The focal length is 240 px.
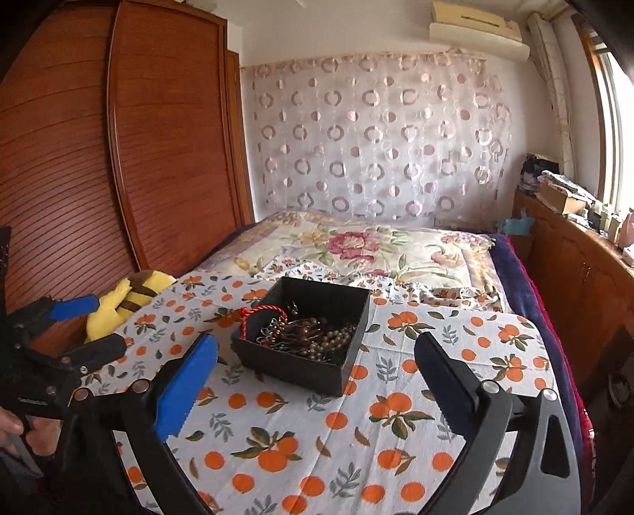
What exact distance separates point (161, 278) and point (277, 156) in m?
1.832

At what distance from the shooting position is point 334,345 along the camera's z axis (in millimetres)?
265

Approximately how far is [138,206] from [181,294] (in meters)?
0.611

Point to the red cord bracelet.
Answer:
(261, 312)

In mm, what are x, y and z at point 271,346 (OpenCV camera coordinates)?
(-53, 95, 279)

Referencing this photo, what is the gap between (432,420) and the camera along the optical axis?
189 mm

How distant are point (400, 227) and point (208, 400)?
1296 millimetres

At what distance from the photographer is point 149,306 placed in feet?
1.268

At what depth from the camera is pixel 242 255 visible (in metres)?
1.029

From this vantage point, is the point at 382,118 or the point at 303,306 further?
the point at 382,118

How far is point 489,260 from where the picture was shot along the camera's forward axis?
3.160 ft

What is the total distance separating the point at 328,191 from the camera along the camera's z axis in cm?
212.2

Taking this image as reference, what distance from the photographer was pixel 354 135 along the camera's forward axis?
1799mm

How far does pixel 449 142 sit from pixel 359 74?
0.912m

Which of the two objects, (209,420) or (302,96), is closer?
(209,420)

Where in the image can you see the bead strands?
(328, 337)

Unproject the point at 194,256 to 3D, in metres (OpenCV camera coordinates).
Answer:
(-0.594, -0.051, 1.096)

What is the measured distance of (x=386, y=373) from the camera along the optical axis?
0.826 feet

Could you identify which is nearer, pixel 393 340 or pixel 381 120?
pixel 393 340
